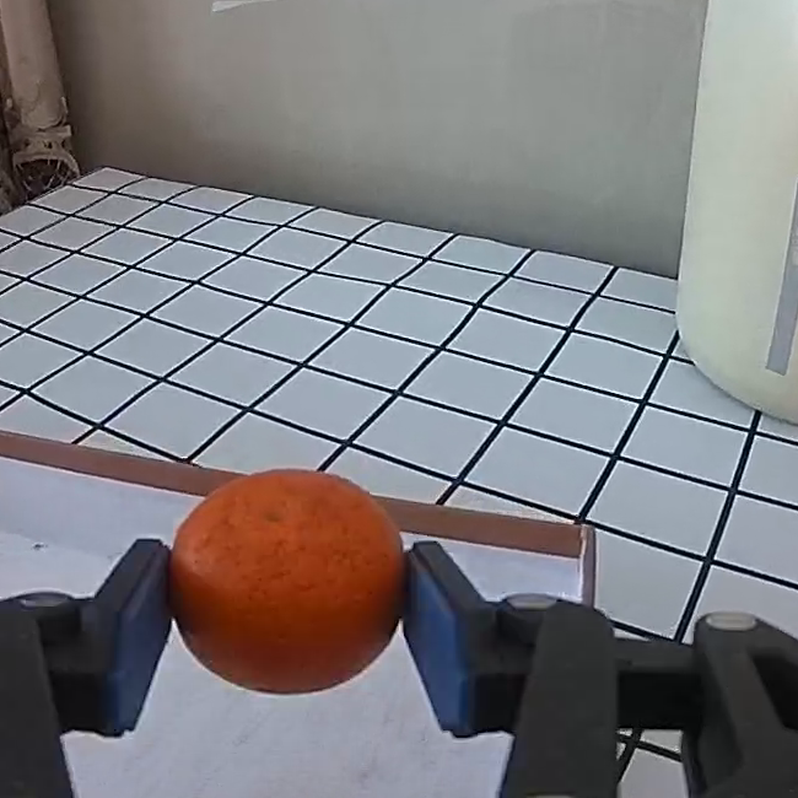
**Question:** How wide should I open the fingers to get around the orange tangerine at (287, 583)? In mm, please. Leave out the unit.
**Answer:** 33

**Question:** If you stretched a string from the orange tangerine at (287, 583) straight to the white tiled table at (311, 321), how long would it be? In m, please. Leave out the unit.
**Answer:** 0.315

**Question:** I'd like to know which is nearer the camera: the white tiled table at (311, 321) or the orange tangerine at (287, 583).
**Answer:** orange tangerine

